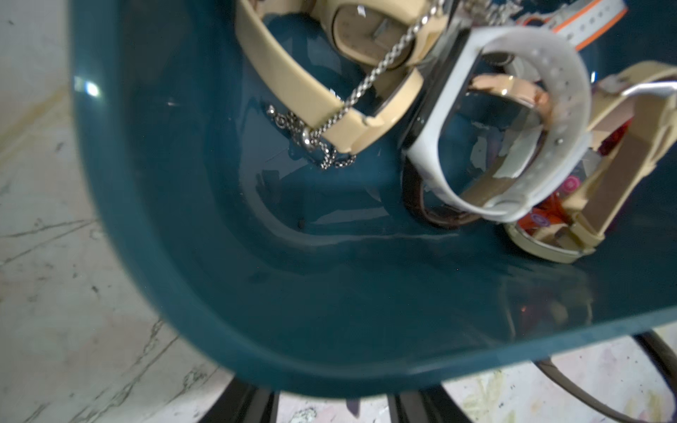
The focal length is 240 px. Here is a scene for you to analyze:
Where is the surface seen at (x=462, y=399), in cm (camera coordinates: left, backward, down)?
(-7.9, -14.4, 11.0)

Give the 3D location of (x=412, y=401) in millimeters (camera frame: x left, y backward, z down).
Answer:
(-22, -66, 51)

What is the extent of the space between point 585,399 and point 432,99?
9.83 inches

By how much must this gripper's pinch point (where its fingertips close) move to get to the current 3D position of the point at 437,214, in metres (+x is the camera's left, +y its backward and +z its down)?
(-0.047, -0.012, -0.047)

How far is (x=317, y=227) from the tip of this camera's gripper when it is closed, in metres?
0.044

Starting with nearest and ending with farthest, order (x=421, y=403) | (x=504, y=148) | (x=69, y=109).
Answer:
1. (x=421, y=403)
2. (x=69, y=109)
3. (x=504, y=148)

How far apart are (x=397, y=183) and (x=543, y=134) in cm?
6.0

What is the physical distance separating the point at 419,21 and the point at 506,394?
207 mm

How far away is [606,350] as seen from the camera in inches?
7.36

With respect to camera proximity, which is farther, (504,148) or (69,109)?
(504,148)

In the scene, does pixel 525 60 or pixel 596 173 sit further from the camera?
pixel 596 173

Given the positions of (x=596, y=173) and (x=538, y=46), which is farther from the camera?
(x=596, y=173)

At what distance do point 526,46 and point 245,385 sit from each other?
139 millimetres

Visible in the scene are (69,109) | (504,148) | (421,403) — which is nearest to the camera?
(421,403)

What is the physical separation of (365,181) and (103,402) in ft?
0.433

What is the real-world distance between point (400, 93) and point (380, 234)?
61 millimetres

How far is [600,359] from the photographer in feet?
0.605

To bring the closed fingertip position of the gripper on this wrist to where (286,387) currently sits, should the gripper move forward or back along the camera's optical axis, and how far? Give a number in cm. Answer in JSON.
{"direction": "back", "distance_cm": 5.4}

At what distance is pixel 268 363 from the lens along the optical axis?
4.1 centimetres

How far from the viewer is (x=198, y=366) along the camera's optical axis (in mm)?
98

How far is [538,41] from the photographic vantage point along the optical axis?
8.4 cm

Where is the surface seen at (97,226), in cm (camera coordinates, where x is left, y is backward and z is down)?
(8.5, -8.6, 0.7)

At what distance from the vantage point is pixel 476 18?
0.086 metres

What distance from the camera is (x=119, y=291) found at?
0.089 m

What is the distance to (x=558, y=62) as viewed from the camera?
87 millimetres

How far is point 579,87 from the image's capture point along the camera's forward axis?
0.086 meters

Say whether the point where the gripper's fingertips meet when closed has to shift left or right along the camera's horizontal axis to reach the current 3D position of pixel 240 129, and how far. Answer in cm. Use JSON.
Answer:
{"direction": "left", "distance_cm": 3.7}
